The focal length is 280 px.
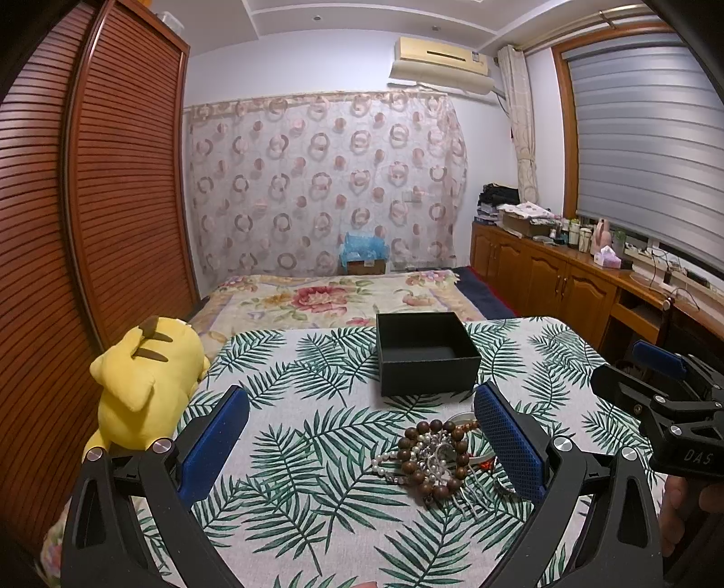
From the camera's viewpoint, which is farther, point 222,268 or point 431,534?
point 222,268

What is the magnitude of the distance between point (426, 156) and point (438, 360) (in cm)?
216.3

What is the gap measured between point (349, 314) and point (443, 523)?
1.025 meters

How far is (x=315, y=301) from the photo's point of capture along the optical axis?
1.314 m

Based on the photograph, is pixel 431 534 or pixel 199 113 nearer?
pixel 431 534

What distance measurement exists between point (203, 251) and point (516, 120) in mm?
2869

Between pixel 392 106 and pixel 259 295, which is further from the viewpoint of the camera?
pixel 392 106

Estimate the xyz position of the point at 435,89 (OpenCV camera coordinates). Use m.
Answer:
(0.629, -1.855, 1.760)

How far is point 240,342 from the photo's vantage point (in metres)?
0.468

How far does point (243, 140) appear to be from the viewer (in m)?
1.757

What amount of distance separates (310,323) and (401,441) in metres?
0.888

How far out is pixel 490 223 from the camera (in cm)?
208.3

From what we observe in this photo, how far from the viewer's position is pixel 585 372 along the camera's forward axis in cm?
34.5

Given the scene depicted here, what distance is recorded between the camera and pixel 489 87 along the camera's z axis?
1655 millimetres

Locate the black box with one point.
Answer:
(427, 353)

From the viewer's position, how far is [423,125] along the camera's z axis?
1.890m

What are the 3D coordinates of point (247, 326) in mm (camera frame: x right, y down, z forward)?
(-460, 73, 1054)

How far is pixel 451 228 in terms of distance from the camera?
222.7 cm

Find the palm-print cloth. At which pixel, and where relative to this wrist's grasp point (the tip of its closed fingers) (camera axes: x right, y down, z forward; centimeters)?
(316, 452), offset (-4.8, 12.0, 13.7)
